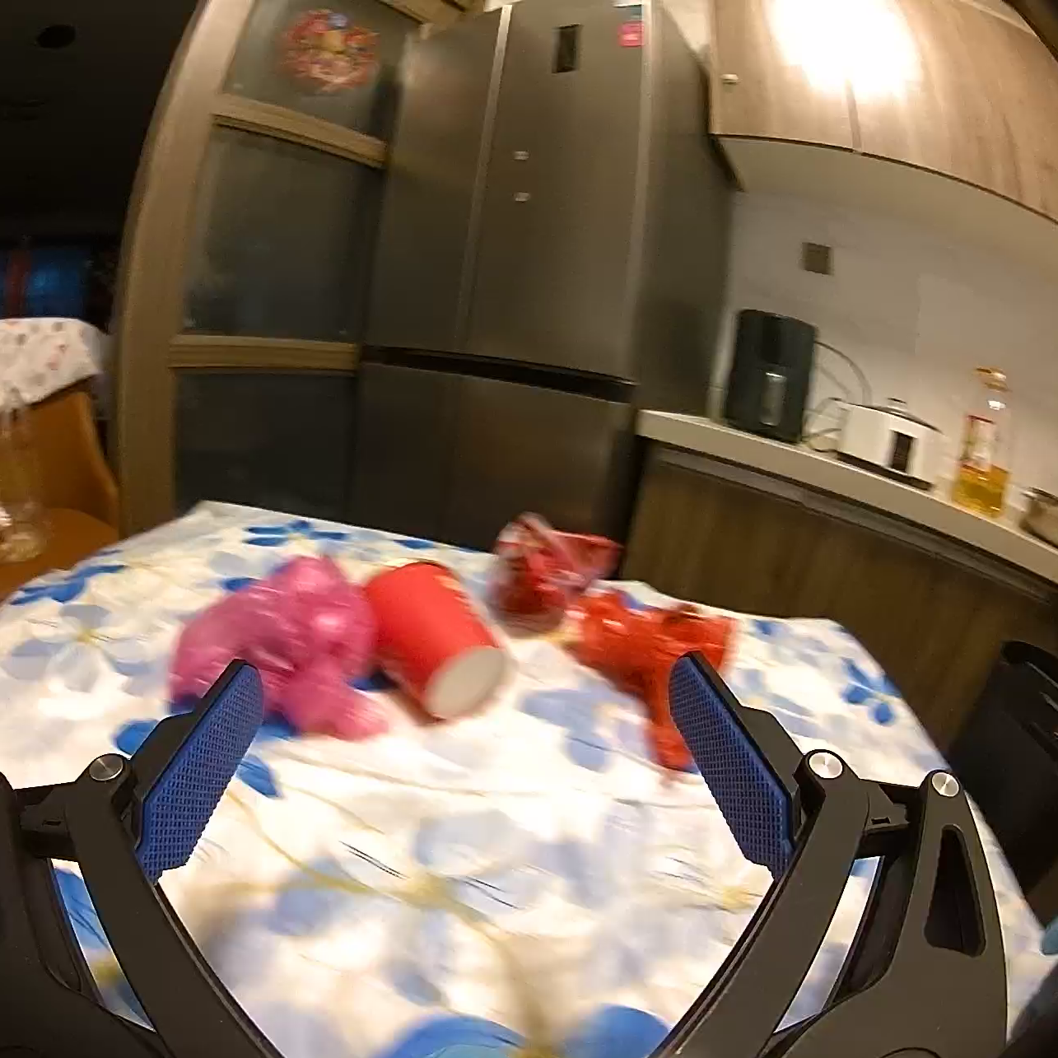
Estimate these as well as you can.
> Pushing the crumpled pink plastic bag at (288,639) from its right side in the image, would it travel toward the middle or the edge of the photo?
the edge
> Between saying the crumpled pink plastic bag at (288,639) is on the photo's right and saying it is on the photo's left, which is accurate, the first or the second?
the second
